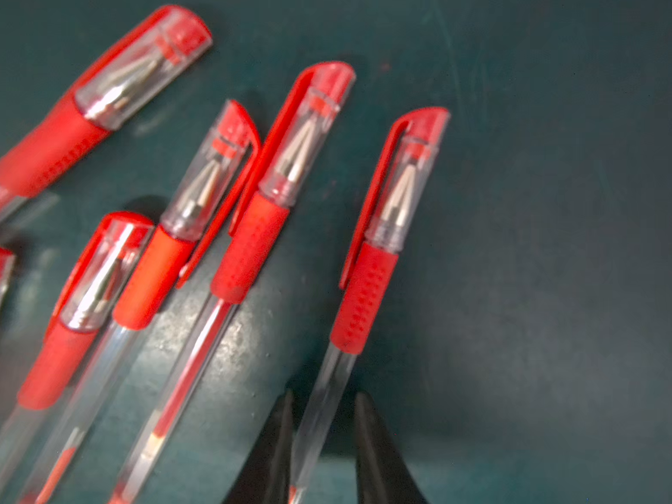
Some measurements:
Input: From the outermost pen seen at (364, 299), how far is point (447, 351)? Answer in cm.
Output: About 3 cm
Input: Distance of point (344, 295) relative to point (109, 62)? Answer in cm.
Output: About 8 cm
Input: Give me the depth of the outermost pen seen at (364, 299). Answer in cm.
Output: About 9 cm
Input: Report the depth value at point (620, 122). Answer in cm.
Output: About 9 cm
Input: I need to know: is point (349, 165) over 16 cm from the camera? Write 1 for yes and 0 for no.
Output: 0
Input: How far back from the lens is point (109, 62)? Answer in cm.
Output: About 7 cm
